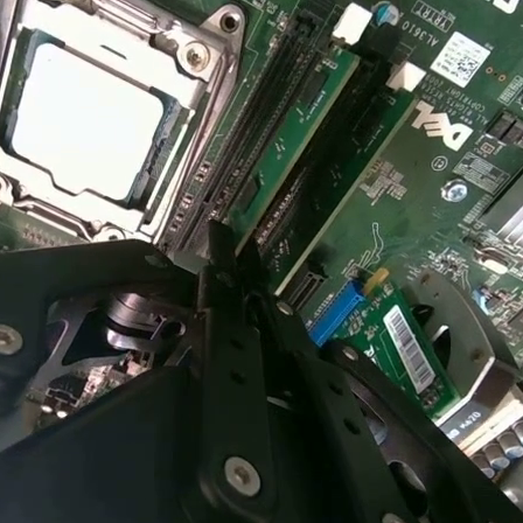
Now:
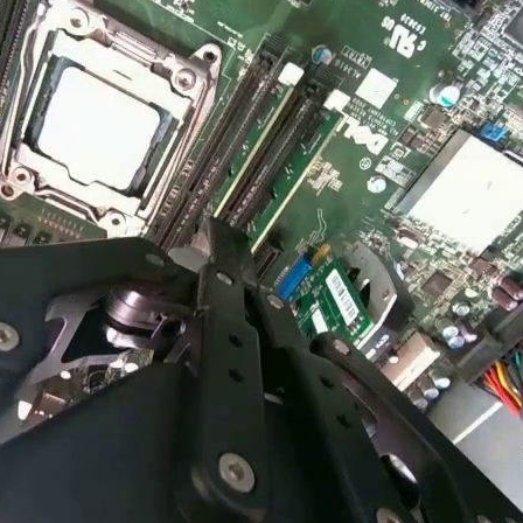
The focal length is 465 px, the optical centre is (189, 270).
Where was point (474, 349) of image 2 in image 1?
out of view
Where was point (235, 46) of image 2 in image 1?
[263, 7]
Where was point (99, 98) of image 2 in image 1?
[85, 84]
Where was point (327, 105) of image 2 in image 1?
[391, 85]
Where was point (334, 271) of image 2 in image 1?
[395, 308]
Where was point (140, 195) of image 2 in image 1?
[143, 207]
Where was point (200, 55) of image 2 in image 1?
[215, 21]
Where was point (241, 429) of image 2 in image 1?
on the gripper
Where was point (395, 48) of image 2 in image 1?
[491, 0]
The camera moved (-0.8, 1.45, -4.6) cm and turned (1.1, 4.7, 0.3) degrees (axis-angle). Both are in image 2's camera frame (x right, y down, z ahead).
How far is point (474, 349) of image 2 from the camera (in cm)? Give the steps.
Same point in image 1: out of view, so can't triangulate
Estimated depth ~ 24.1 cm
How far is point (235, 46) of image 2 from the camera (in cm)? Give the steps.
Same point in image 1: (263, 7)
Lens distortion: small
With the camera's turn undone = (263, 7) rotated by (-1.1, -4.7, -0.3) degrees = (222, 21)
Shift in y = 21 - 46 = -25 px
Pixels from centre = 21 - 270 = -249 px
Depth = (focal length * move down - pixels from centre * move ahead) / shift = (465 * 1.45 - (-249) * (-4.6)) / (-25) = (674.25 - 1145.4) / (-25) = -471.15 / (-25) = 18.8 cm
